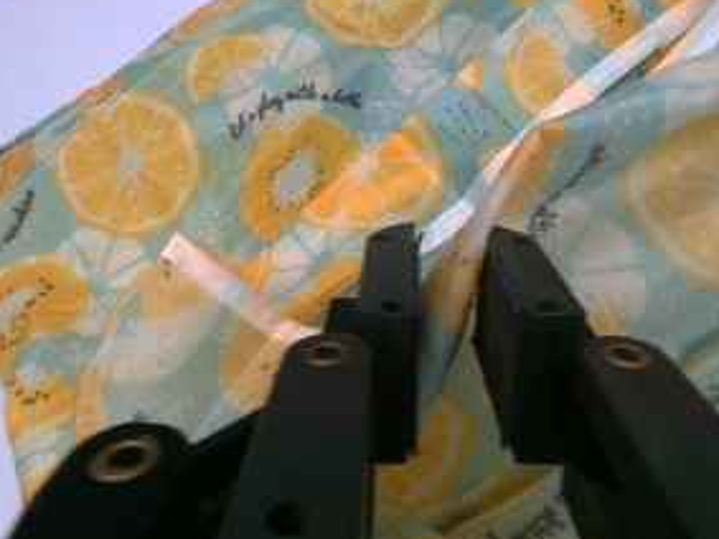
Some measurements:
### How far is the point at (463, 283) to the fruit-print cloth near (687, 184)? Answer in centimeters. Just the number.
6.5

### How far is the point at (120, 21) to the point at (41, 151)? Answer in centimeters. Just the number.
11.1

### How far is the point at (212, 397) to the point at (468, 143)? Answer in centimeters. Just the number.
10.3

